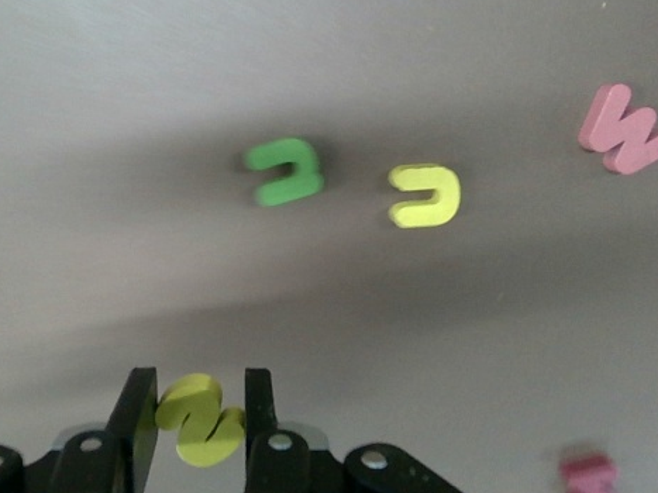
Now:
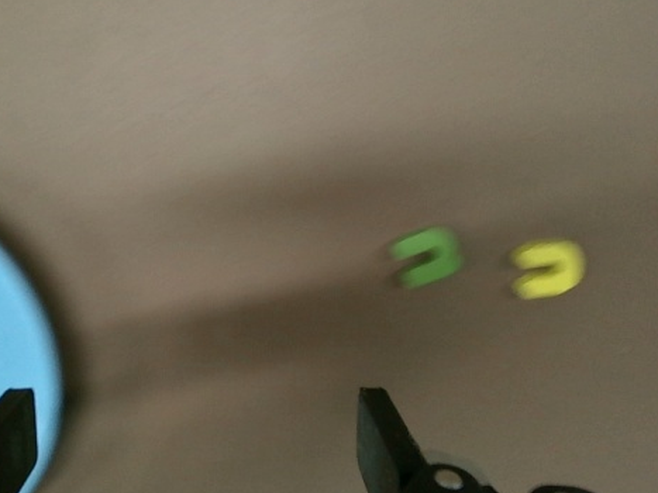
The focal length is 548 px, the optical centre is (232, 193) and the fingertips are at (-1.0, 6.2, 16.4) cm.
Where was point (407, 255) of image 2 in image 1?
[265, 165]
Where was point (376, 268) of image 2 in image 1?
[226, 180]
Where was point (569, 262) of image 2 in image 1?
[453, 186]
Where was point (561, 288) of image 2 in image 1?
[441, 217]
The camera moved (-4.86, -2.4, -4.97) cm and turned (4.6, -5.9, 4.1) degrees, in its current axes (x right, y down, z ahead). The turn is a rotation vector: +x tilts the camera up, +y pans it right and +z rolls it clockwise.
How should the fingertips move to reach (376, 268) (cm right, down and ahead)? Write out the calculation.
In image 1: (226, 180)
Lens distortion: small
Without the rotation = (226, 180) rotated by (-4.6, 5.9, -4.1) degrees = (283, 223)
Parallax in x = 283 - 376 = -93 px
Pixels from centre = 283 - 232 = 51 px
Depth = (focal length * move right - pixels from centre * move ahead) / parallax = (548 * (-4.86) - 51 * (-4.97)) / (-93) = (-2663.28 - (-253.47)) / (-93) = -2409.81 / (-93) = 25.9 cm
Right of the camera = (x - centre x) * depth / focal length = (376 - 232) * 25.9 / 548 = 6.8 cm
Down from the camera = (y - centre y) * depth / focal length = (268 - 193) * 25.9 / 548 = 3.5 cm
From the fingertips = (right, down, depth) - fingertips = (6.8, 3.5, 25.9) - (-1.0, 6.2, 16.4) = (7.8, -2.7, 9.5) cm
Between the fingers? no
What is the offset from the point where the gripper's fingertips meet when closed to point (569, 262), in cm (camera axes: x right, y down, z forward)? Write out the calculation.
In image 1: (453, 186)
Lens distortion: small
Without the rotation = (453, 186) rotated by (-4.6, 5.9, -4.1) degrees = (522, 212)
Parallax in y = 212 - 262 = -50 px
Pixels from centre = 212 - 193 = 19 px
Depth = (focal length * move down - pixels from centre * move ahead) / parallax = (548 * (-2.4) - 19 * (-4.97)) / (-50) = (-1315.2 - (-94.43)) / (-50) = -1220.77 / (-50) = 24.4 cm
Right of the camera: about 15.2 cm
Down from the camera: about 3.1 cm
From the fingertips = (right, down, depth) - fingertips = (15.2, 3.1, 24.4) - (-1.0, 6.2, 16.4) = (16.2, -3.1, 8.0) cm
Between the fingers? no
